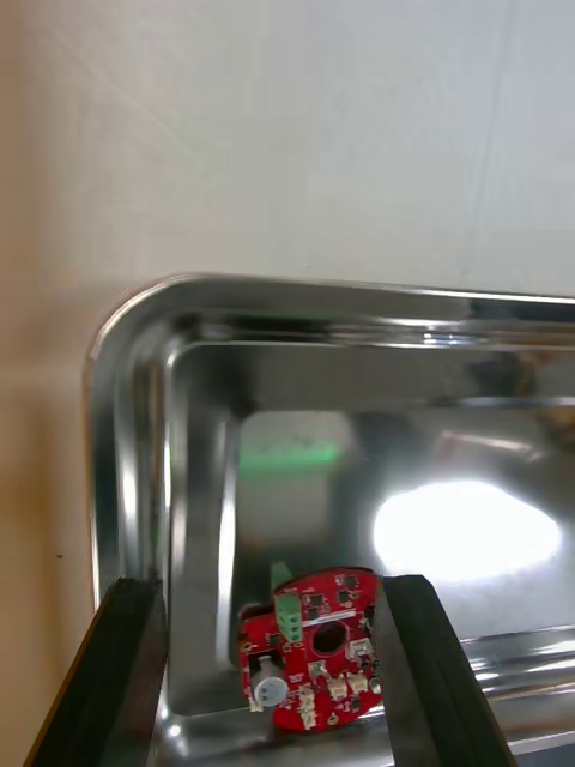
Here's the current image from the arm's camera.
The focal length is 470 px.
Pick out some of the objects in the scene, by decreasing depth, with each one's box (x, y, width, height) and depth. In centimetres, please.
1. red circuit board: [238, 568, 144, 163]; 23.7 cm
2. silver metal tray: [86, 277, 489, 490]; 20.1 cm

